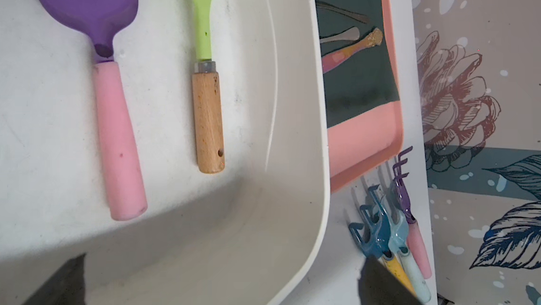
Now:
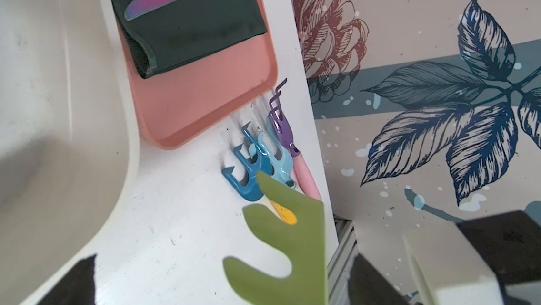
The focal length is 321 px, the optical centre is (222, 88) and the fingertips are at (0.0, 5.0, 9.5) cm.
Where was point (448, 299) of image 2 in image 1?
out of view
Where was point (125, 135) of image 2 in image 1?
[322, 190]
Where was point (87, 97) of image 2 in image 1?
[287, 152]
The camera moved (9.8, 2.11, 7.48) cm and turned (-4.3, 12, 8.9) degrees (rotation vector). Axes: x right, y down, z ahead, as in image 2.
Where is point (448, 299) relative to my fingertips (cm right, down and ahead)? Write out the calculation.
In image 1: out of view, so can't triangulate
Depth by eye ≈ 11.0 cm
Right of the camera ≈ 7.8 cm
Down from the camera ≈ 6.8 cm
From the fingertips = (right, down, depth) − fingertips = (7.8, 6.8, 11.0) − (0.0, 5.0, 9.5) = (7.8, 1.8, 1.5) cm
Between the fingers? no
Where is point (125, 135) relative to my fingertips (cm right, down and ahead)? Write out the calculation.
In image 1: (322, 190)
Lens distortion: small
Without the rotation = (322, 190) rotated by (4.3, -12, -8.9) degrees = (263, 150)
Disparity in x = 263 − 125 = 138 px
Pixels from centre = 263 − 222 = 41 px
Depth = (focal length × move right − pixels from centre × move ahead) ÷ disparity = (321 × 9.8 − 41 × 7.48) ÷ 138 = (3145.8 − 306.68) ÷ 138 = 2839.12 ÷ 138 = 20.6 cm
Right of the camera ≈ -6.2 cm
Down from the camera ≈ 2.8 cm
From the fingertips = (right, down, depth) − fingertips = (-6.2, 2.8, 20.6) − (0.0, 5.0, 9.5) = (-6.2, -2.2, 11.1) cm
Between the fingers? no
